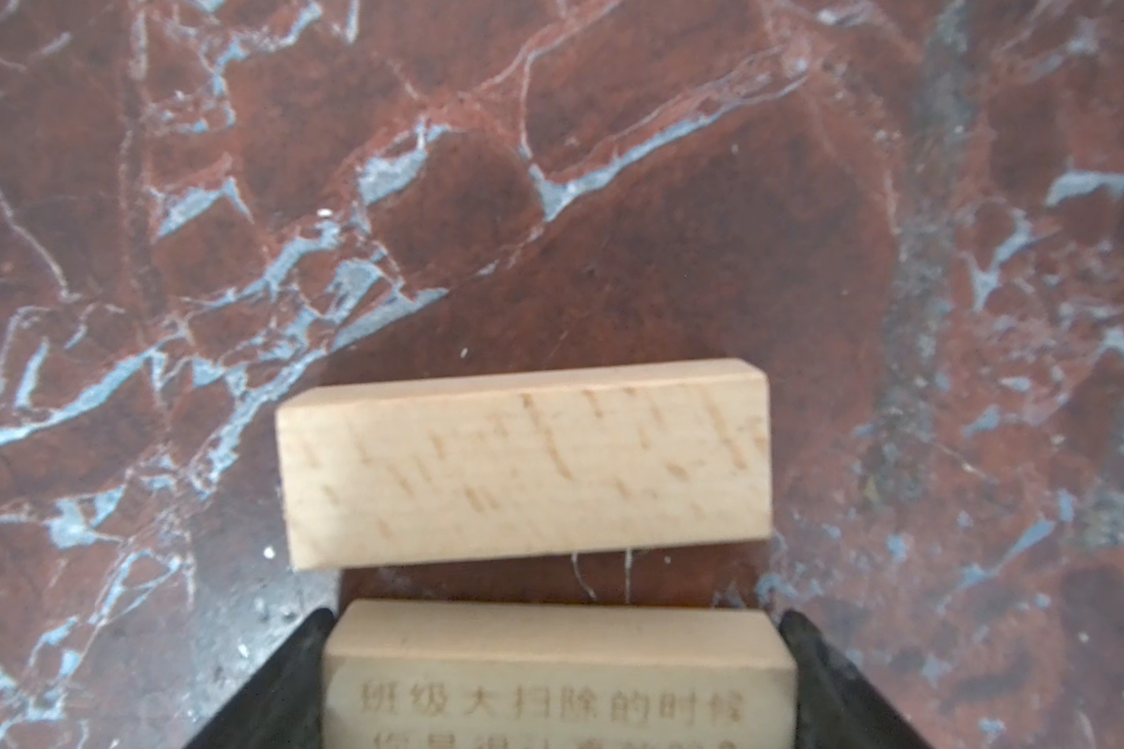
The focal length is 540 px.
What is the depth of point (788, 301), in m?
0.10
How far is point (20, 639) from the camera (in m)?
0.10
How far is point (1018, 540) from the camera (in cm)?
9.9
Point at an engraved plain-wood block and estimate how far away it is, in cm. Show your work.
Pixel: (581, 458)
Edges: (282, 481), (769, 447)
Apparent size = √((769 − 282)² + (481 − 447)²) = 488 px
Real size ≈ 7.5 cm
Distance = focal length × real size ÷ apparent size = 540 × 7.5 ÷ 488 = 8.3 cm
